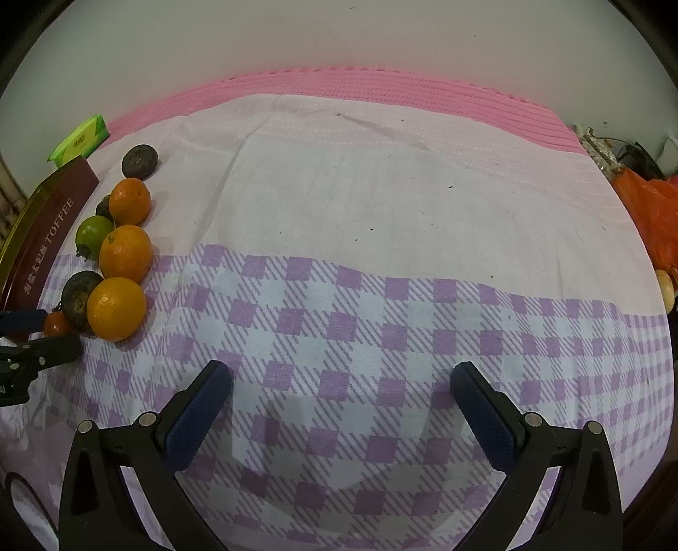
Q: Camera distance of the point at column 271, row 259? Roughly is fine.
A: The depth of the point at column 271, row 259 is 13 cm.
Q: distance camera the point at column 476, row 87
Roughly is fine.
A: The range from the camera to the point at column 476, row 87 is 29 cm.
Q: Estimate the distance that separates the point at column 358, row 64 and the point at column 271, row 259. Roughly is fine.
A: Straight-line distance, the point at column 358, row 64 to the point at column 271, row 259: 40 cm.
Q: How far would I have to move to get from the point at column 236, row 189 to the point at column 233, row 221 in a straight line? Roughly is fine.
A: As the crow flies, the point at column 236, row 189 to the point at column 233, row 221 is 3 cm.
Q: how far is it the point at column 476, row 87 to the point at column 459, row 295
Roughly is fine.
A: The direct distance between the point at column 476, row 87 and the point at column 459, row 295 works out to 41 cm.
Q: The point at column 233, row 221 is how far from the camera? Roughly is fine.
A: From the lens, the point at column 233, row 221 is about 14 cm away.
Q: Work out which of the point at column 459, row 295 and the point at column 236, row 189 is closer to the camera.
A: The nearer to the camera, of the point at column 459, row 295 and the point at column 236, row 189, is the point at column 459, row 295.
